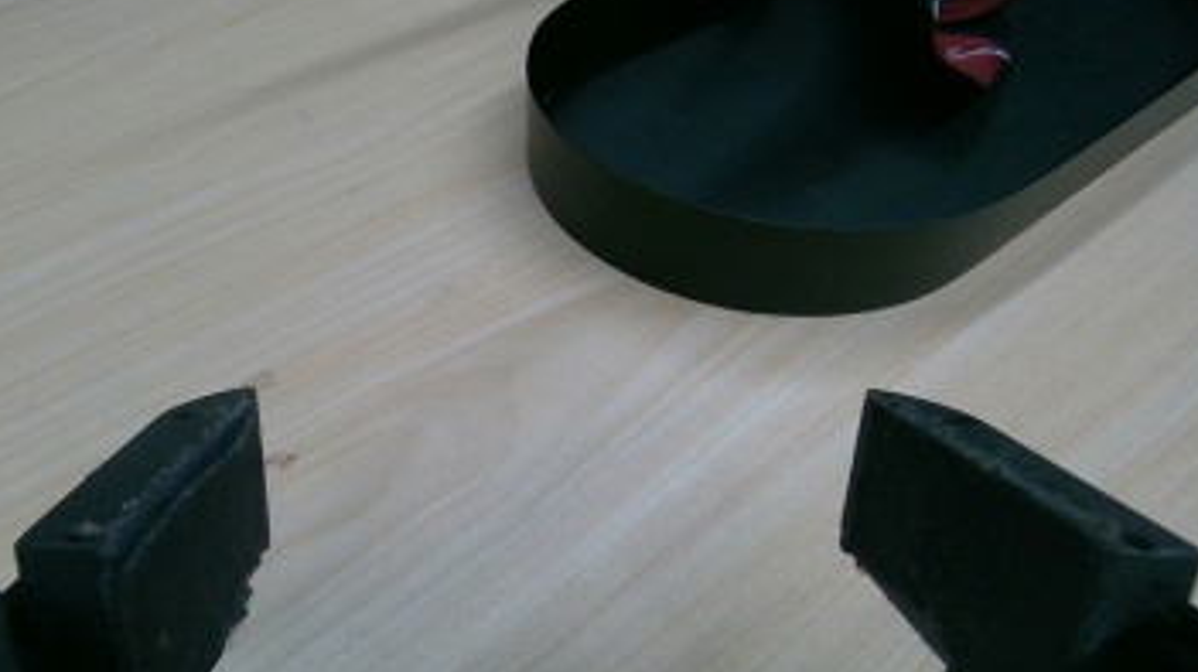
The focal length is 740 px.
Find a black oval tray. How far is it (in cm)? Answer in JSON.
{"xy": [769, 158], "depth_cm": 24.2}
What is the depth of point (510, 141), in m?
0.26
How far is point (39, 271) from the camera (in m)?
0.23
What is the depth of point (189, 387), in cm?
19.7
